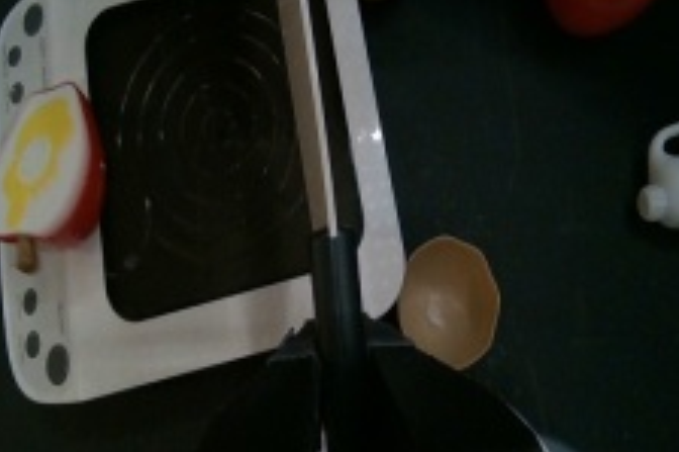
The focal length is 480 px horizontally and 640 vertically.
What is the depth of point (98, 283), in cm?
20.0
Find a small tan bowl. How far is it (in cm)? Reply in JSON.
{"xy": [450, 298], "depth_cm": 20.3}
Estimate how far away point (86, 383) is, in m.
0.193
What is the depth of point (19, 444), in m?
0.215
